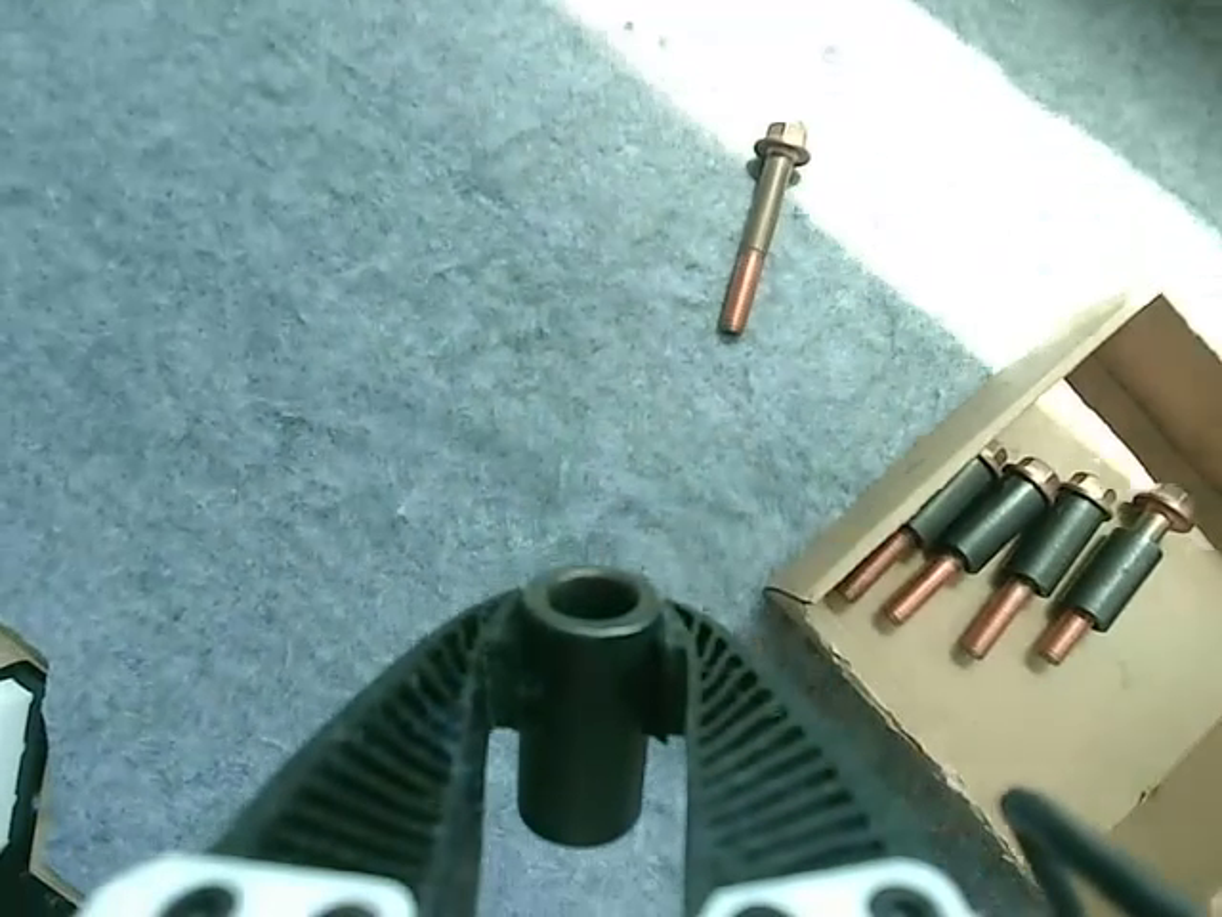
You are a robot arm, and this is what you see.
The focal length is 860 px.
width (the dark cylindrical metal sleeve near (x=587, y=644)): 0.016 metres
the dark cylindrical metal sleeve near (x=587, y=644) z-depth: 0.111 metres
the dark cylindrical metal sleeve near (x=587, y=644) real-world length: 0.039 metres
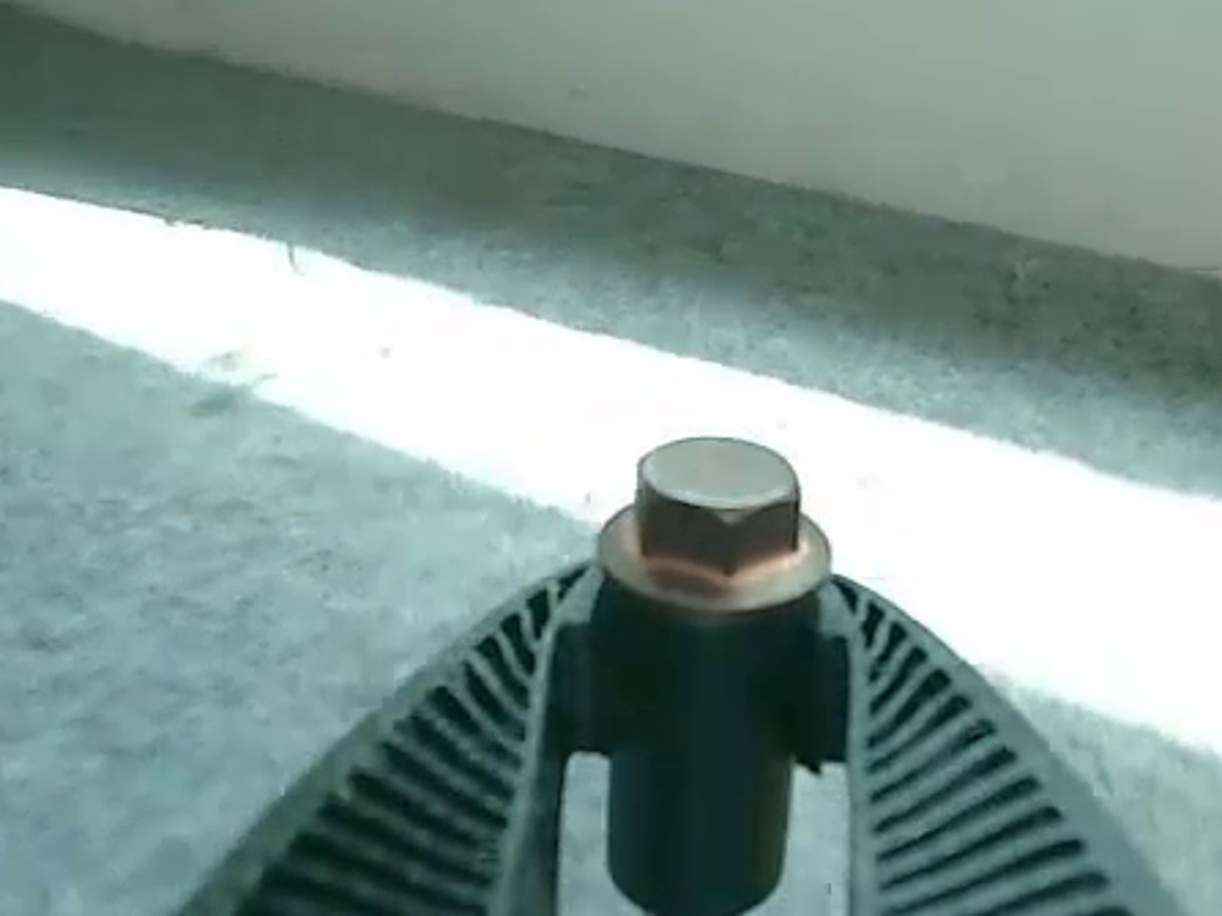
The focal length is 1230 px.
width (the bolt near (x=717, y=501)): 0.015 metres
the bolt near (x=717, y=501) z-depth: 0.110 metres
